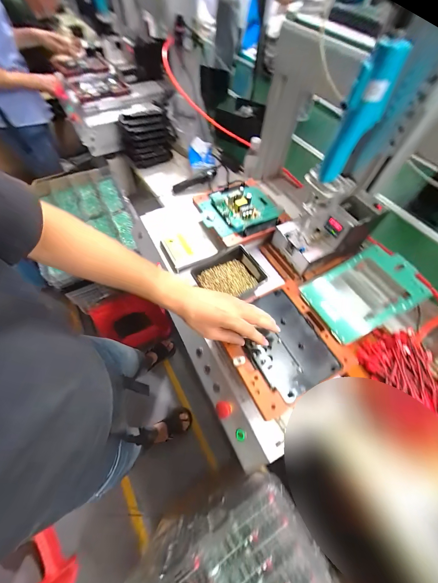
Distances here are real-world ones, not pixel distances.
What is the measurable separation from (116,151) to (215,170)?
51.1 cm

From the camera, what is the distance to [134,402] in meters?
1.215

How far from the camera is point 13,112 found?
3.420 feet

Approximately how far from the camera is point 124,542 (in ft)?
3.054

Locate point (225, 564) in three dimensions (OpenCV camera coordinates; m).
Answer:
(0.012, 0.525, 0.444)

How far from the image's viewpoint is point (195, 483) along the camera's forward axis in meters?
1.138

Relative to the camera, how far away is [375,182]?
0.400 m

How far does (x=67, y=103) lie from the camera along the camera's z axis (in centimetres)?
108.6

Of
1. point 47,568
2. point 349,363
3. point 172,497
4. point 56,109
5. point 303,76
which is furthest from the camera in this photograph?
point 56,109

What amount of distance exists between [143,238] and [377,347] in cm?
62.2

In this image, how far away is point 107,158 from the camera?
1.090m

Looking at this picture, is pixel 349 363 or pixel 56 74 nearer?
pixel 349 363

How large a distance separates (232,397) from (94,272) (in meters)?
0.326

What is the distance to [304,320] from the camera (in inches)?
17.77

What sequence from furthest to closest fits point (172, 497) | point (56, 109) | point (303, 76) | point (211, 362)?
point (56, 109) → point (172, 497) → point (303, 76) → point (211, 362)

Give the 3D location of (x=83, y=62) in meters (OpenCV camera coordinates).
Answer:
(-0.654, -1.106, 1.118)

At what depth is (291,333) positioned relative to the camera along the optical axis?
1.435ft

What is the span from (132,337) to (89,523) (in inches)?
30.87

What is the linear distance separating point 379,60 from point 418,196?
925 mm

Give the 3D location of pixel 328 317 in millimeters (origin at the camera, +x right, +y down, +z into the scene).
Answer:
(233, 56, 491)

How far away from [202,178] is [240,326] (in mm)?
807

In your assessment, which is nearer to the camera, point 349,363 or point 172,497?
point 349,363
